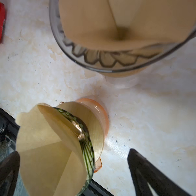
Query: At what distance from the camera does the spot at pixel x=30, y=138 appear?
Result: about 0.129 meters
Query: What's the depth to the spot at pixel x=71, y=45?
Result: about 0.081 meters
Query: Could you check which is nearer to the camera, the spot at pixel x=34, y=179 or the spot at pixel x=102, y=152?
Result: the spot at pixel x=34, y=179
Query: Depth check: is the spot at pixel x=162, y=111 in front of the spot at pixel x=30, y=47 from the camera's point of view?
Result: yep
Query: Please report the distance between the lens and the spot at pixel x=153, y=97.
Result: about 0.243 meters
